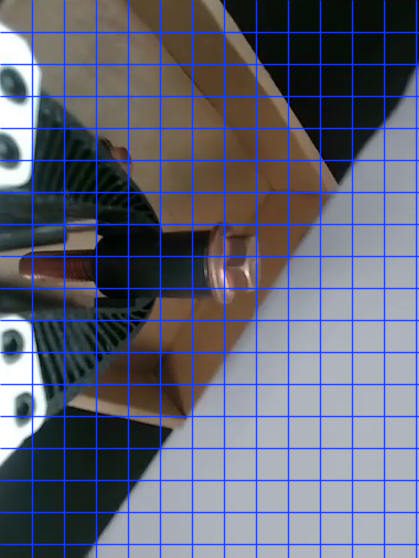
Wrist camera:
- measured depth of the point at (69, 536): 30.6 cm
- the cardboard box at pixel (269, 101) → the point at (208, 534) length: 28.1 cm
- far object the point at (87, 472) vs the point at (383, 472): the point at (87, 472)
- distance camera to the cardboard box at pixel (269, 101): 23.1 cm
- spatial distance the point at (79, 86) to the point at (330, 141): 22.1 cm
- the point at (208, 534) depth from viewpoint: 27.4 cm
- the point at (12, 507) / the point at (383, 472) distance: 23.3 cm
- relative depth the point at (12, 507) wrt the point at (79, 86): 5.9 cm
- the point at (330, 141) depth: 34.3 cm
